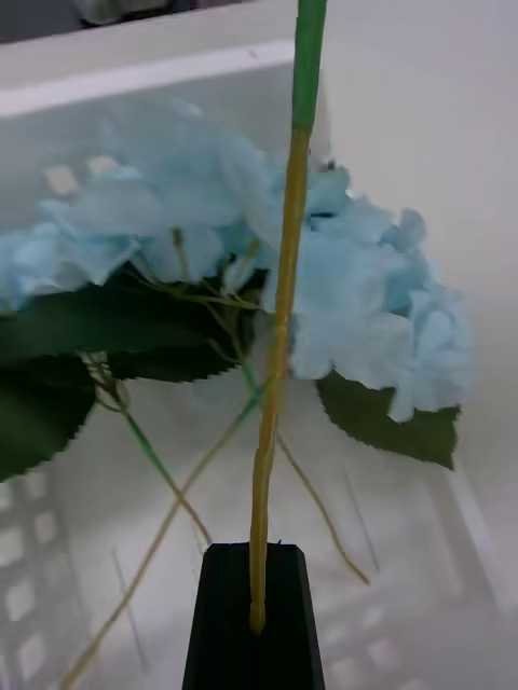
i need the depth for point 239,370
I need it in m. Approximately 0.304 metres
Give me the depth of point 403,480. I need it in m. Approximately 0.302 metres
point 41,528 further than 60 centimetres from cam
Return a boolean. False
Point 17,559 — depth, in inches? Approximately 10.1 inches
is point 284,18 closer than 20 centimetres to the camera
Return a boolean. False
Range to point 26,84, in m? Approximately 0.345 metres
